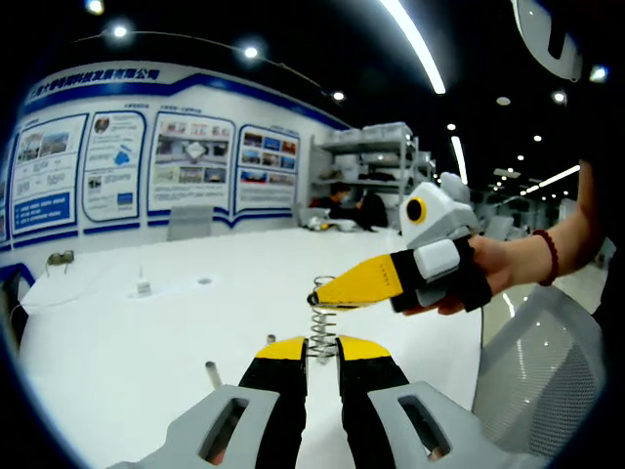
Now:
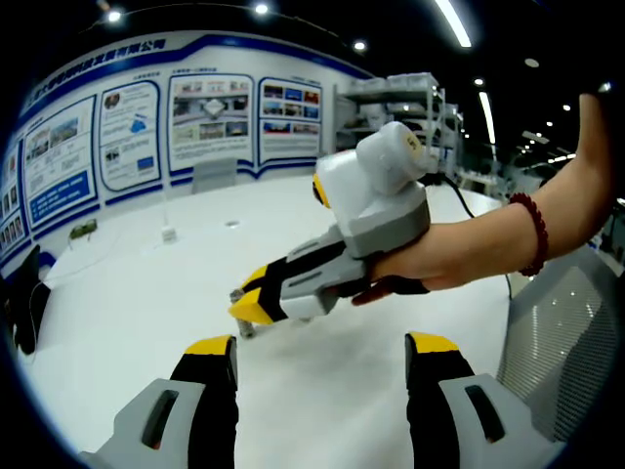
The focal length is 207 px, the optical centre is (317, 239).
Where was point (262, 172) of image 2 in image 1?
[237, 221]
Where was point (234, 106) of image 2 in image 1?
[214, 152]
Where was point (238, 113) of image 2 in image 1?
[218, 159]
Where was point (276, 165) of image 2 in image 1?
[251, 215]
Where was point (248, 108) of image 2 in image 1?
[227, 155]
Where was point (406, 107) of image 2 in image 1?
[381, 157]
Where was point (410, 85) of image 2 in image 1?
[385, 135]
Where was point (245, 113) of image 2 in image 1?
[224, 160]
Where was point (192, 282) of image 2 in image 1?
[169, 343]
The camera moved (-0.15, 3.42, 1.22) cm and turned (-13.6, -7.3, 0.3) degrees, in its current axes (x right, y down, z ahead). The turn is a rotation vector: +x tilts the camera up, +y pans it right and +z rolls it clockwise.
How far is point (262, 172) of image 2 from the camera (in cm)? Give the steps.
Same point in image 1: (237, 221)
Lens distortion: small
Corrected for the turn = (237, 221) rotated by (13.6, 7.3, -0.3) degrees = (263, 172)
Disparity in x = 263 - 262 = 1 px, too small to triangulate
Estimated depth ≈ 232.7 cm
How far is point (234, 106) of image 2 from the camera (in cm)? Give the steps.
Same point in image 1: (214, 152)
Lens distortion: too large to triangulate
Estimated depth ≈ 177.5 cm
